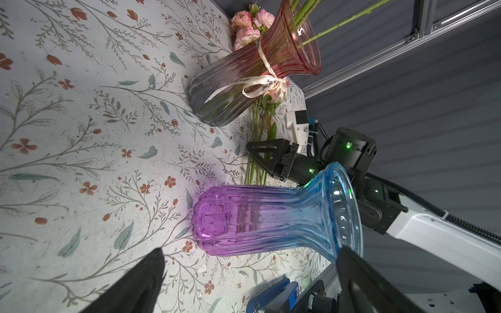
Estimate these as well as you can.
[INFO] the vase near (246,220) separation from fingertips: 4.8 inches
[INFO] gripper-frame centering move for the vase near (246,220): 0.1 inches left, then 2.9 inches down
